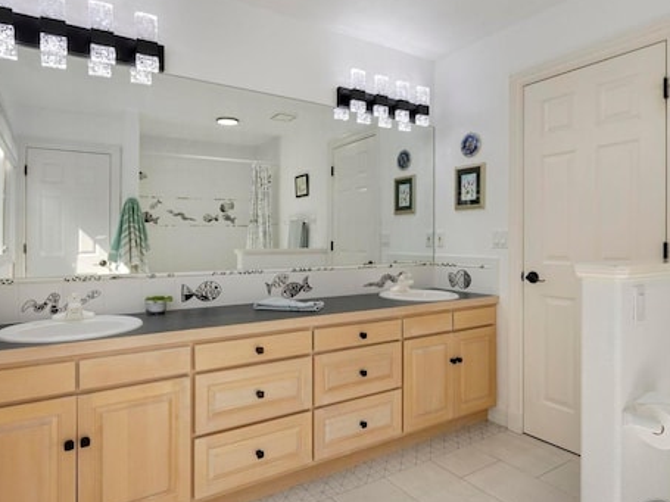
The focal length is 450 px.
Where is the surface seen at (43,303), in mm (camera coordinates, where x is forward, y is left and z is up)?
(1987, 1286, -237)

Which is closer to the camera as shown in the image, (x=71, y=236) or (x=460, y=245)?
(x=71, y=236)

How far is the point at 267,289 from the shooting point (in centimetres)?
256

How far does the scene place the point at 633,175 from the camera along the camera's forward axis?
7.12 ft

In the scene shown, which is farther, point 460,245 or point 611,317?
point 460,245

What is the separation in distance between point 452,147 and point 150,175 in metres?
1.97

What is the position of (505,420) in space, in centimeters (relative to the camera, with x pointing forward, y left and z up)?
(274, -107, -106)

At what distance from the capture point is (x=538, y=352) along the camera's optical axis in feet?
8.52

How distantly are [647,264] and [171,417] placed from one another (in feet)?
5.97

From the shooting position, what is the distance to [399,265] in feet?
10.3

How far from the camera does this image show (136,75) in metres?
2.20

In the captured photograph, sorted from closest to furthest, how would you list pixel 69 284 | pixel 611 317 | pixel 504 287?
pixel 611 317
pixel 69 284
pixel 504 287

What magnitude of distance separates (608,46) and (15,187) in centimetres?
291

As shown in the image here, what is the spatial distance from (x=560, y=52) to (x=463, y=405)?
2.09 metres

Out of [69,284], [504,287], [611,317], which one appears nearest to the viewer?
[611,317]

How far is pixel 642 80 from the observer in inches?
84.1

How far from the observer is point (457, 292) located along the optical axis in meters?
3.01

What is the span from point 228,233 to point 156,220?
0.37 meters

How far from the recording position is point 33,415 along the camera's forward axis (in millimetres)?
1480

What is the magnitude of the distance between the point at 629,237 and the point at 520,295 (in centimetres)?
69

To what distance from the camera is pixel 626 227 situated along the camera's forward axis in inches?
86.3

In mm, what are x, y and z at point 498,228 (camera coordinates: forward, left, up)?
(2794, -1033, 136)

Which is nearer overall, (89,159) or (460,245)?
(89,159)
